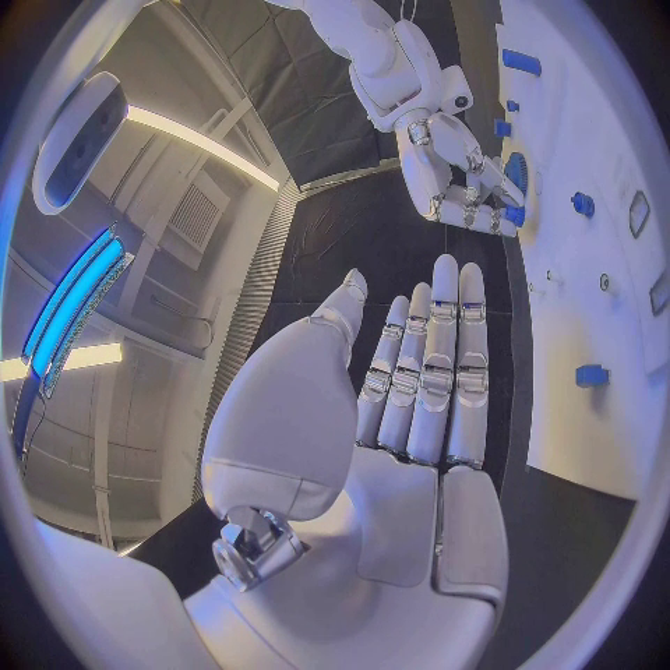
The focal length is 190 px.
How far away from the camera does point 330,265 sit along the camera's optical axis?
95.4cm

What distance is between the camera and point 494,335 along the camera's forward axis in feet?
1.649

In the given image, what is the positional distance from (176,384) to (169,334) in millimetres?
334

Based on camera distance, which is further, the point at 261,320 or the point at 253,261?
the point at 253,261

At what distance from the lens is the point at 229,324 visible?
53.63 inches

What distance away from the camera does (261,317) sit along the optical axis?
115.7cm

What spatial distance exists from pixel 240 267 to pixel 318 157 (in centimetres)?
99.4

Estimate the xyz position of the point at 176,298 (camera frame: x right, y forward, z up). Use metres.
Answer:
(-1.354, 1.224, 0.274)

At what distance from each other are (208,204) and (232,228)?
1.007ft

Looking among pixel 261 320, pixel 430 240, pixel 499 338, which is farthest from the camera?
pixel 261 320

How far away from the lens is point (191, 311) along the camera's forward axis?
1321 millimetres

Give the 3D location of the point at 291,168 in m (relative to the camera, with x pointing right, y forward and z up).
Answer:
(-0.341, 1.127, 0.990)

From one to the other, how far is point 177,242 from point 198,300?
0.454 m

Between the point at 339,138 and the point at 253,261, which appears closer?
the point at 339,138

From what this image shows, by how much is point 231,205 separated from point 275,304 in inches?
50.22

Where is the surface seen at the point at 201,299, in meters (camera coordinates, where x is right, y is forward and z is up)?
(-1.168, 1.352, 0.270)

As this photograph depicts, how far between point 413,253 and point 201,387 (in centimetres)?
158.6

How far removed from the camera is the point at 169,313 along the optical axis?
45.99 inches

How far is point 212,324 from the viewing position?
135.2 centimetres

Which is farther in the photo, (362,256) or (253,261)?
(253,261)

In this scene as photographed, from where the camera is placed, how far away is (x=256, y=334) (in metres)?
1.142

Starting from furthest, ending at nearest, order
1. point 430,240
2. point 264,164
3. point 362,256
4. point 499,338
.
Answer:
point 264,164 > point 362,256 > point 430,240 > point 499,338

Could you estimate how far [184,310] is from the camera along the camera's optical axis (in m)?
1.292
